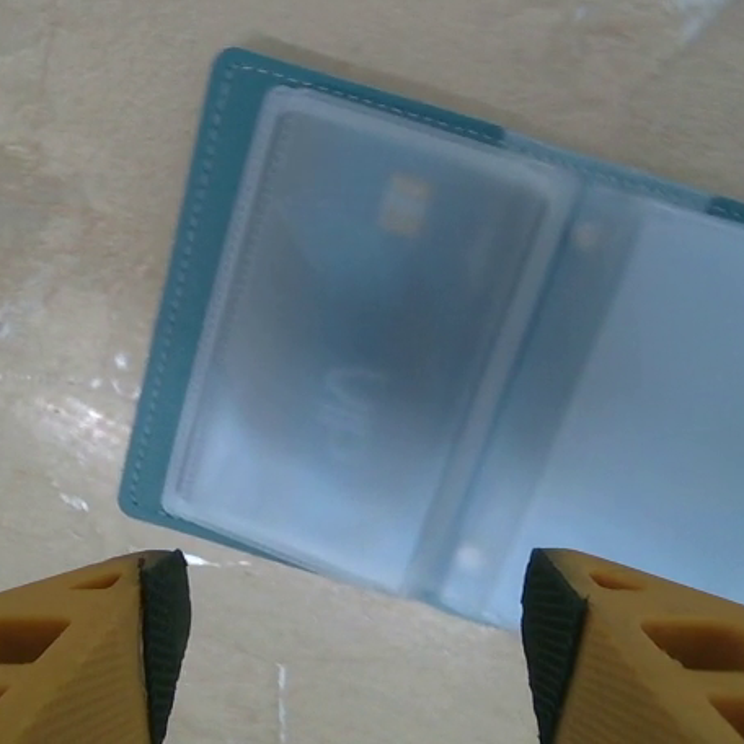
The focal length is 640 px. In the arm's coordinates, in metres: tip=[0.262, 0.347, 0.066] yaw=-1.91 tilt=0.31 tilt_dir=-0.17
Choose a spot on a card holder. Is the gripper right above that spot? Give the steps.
Card holder: at (454, 345)
Going straight down, the gripper lands at: (368, 473)
Error right in the picture ≈ 0.018 m
Error up in the picture ≈ 0.028 m
Picture right, in the arm's axes = (cos(yaw), sin(yaw)) = (cos(-1.91), sin(-1.91)) = (-0.333, -0.943)
Picture up, in the arm's axes = (-sin(yaw), cos(yaw)) = (0.943, -0.333)
Move = error right × picture right + error up × picture up = 0.018 × (-0.333, -0.943) + 0.028 × (0.943, -0.333) = (0.020, -0.026) m
New position = tip + move = (0.262, 0.347) + (0.020, -0.026) = (0.282, 0.321) m
Length of the move = √(0.020² + (-0.026)²) = 0.033 m
Lined up (within 0.02 m)? 0.033 ≥ 0.02, so no
